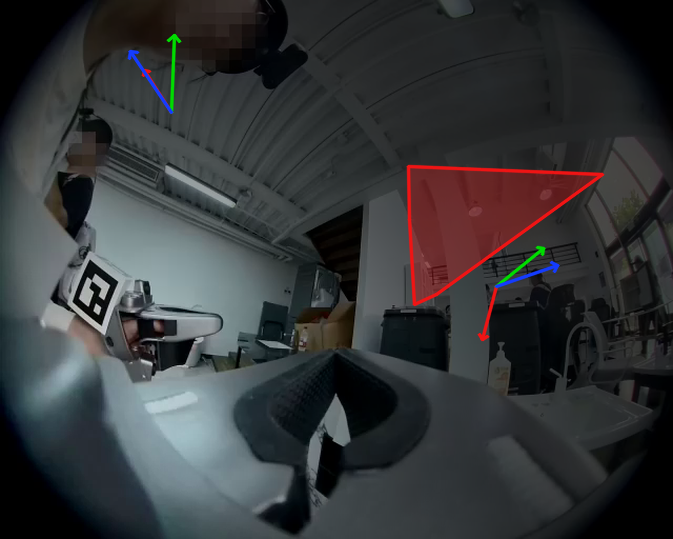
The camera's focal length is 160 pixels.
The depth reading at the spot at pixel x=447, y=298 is 5.3 m.
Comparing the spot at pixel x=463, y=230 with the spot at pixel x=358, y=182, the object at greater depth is the spot at pixel x=358, y=182.
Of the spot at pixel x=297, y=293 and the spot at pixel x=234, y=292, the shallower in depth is the spot at pixel x=297, y=293.
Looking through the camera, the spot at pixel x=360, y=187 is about 1.8 m away.
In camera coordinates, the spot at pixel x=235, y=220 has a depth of 3.1 m.
